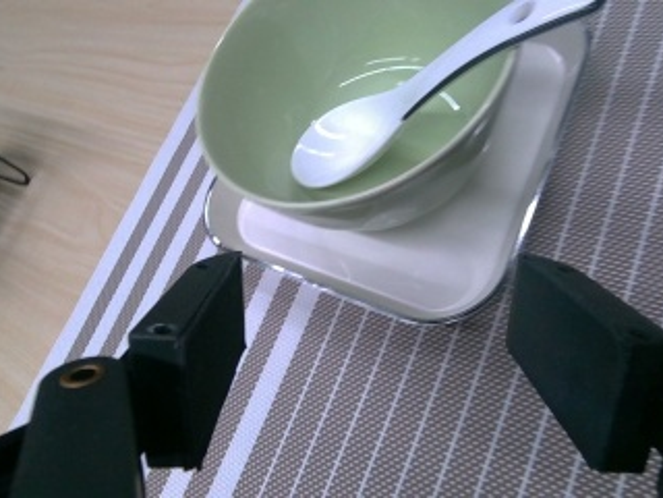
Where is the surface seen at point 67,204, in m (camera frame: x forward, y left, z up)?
(0.310, 0.182, 0.031)

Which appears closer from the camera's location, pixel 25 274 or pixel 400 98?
pixel 400 98

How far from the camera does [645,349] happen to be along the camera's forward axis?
0.211 feet

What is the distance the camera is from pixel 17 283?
300mm

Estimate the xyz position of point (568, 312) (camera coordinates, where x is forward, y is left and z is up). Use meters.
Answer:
(0.079, -0.042, -0.011)

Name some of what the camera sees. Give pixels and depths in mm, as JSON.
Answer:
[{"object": "white square plate", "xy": [434, 258], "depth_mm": 189}, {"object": "white spoon", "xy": [382, 111], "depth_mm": 184}, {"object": "green bowl", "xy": [309, 71], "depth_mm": 209}]

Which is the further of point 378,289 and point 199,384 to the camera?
point 378,289

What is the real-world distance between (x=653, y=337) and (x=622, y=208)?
0.126 meters

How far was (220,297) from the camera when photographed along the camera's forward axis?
8.5 centimetres

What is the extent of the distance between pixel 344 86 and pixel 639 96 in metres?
0.125

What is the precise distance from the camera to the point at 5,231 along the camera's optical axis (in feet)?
1.077

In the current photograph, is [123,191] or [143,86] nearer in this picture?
[123,191]

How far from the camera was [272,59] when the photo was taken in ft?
0.656

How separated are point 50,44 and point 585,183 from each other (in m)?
0.453

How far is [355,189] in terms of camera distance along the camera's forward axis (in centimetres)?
19.5

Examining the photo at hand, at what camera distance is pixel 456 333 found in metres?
0.178

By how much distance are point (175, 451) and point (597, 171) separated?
0.594 ft

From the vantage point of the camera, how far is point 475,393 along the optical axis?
0.168m
